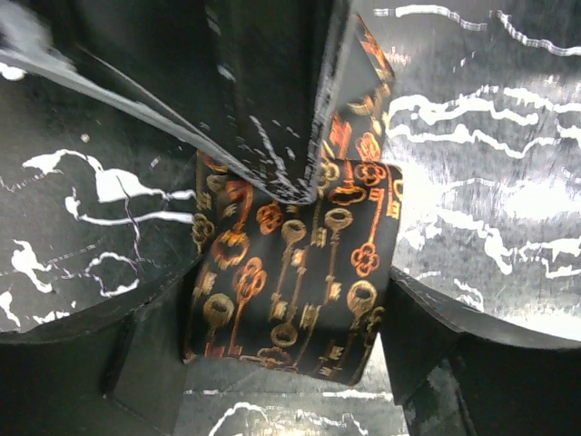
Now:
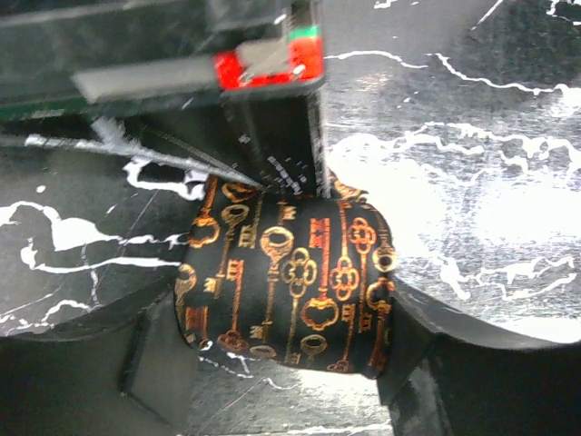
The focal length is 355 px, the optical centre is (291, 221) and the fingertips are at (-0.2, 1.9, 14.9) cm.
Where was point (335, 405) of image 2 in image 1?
[369, 371]
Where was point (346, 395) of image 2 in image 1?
[379, 363]
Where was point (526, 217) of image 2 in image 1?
[576, 192]
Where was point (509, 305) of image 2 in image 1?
[552, 282]
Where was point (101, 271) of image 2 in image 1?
[143, 224]
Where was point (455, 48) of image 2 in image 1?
[517, 7]
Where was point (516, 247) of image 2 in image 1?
[564, 222]
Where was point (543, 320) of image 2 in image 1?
out of view
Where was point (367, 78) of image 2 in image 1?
[423, 37]
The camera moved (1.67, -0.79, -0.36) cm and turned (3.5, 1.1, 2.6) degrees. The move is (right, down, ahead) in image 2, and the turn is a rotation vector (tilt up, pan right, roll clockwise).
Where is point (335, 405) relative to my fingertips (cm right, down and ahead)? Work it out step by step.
Same point in image 1: (369, 371)
Lens distortion: small
Corrected for the turn = (369, 371) rotated by (-3.5, -1.1, -2.6) degrees = (371, 393)
Disparity in x = 371 - 335 = 36 px
Pixels from centre = 371 - 291 = 80 px
Depth = (focal length * move right - pixels from centre * move ahead) / disparity = (355 * 1.67 - 80 * (-0.36)) / 36 = (592.85 - (-28.8)) / 36 = 621.65 / 36 = 17.3 cm
Right of the camera = (x - centre x) * depth / focal length = (335 - 291) * 17.3 / 355 = 2.1 cm
Down from the camera = (y - centre y) * depth / focal length = (405 - 221) * 17.3 / 355 = 9.0 cm
Offset = (right, down, depth) - fingertips = (2.1, 9.0, 17.3) - (-0.2, 1.9, 14.9) = (2.3, 7.1, 2.4) cm
Would closing now pinch that exact spot? no
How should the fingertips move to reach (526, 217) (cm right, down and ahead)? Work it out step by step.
Same point in image 1: (576, 192)
Lens distortion: small
Corrected for the turn = (576, 192) rotated by (-3.5, -1.1, -2.6) degrees = (563, 202)
Disparity in x = 563 - 526 = 37 px
Pixels from centre = 563 - 291 = 272 px
Depth = (focal length * move right - pixels from centre * move ahead) / disparity = (355 * 1.67 - 272 * (-0.36)) / 37 = (592.85 - (-97.92)) / 37 = 690.77 / 37 = 18.7 cm
Right of the camera = (x - centre x) * depth / focal length = (526 - 291) * 18.7 / 355 = 12.4 cm
Down from the camera = (y - centre y) * depth / focal length = (217 - 221) * 18.7 / 355 = -0.2 cm
Offset = (right, down, depth) - fingertips = (12.4, -0.2, 18.7) - (-0.2, 1.9, 14.9) = (12.6, -2.1, 3.8) cm
Would closing now pinch that exact spot? no
